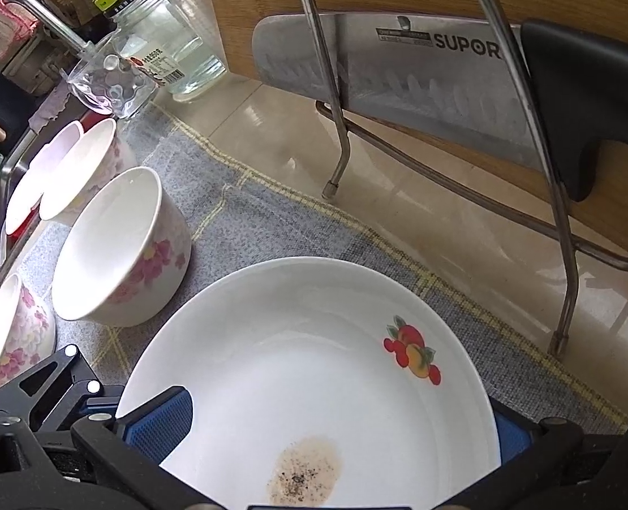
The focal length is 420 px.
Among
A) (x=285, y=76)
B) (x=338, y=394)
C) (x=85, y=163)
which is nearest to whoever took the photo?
(x=338, y=394)

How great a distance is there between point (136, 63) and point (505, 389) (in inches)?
16.06

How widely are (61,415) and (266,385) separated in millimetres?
117

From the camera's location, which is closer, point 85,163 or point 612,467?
point 612,467

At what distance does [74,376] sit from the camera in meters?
0.199

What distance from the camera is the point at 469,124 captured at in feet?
0.385

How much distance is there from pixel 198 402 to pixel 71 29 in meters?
0.680

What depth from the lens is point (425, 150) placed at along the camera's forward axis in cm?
21.5

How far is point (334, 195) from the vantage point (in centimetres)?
23.1

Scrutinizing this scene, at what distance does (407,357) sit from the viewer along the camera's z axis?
0.433 ft

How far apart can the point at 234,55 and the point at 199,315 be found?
161 mm

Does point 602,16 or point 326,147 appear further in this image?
point 326,147

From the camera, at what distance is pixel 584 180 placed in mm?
92

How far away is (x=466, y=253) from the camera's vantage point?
0.581 feet

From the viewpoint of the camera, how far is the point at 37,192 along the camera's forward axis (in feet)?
1.876

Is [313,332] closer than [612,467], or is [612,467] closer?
[612,467]

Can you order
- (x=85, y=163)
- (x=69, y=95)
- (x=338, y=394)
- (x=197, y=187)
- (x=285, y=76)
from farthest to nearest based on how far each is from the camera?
(x=69, y=95) → (x=85, y=163) → (x=197, y=187) → (x=285, y=76) → (x=338, y=394)

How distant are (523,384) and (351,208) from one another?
0.405 ft

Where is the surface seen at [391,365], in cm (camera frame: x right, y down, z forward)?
(2.6, 3.7, 13.7)

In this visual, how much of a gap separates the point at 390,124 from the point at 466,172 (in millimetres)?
59

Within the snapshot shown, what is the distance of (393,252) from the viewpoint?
0.195m

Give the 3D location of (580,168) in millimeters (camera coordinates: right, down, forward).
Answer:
(66, -23, 89)

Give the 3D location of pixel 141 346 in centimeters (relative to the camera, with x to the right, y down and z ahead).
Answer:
(-11.1, 5.6, 24.8)
